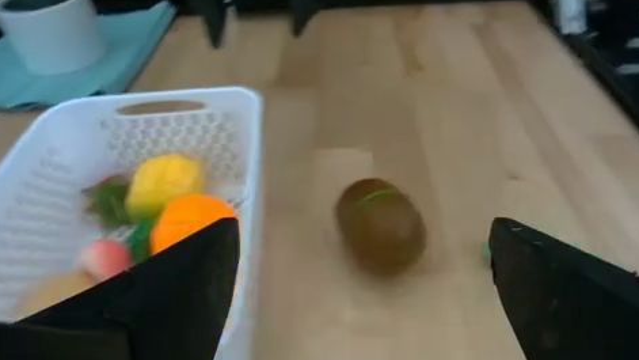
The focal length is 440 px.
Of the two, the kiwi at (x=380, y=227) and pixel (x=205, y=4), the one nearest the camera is the kiwi at (x=380, y=227).
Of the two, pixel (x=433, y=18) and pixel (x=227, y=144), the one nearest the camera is pixel (x=227, y=144).
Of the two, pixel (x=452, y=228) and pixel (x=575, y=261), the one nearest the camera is pixel (x=575, y=261).
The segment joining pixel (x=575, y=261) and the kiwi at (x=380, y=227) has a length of 18 cm.
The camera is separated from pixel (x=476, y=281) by 27 cm.
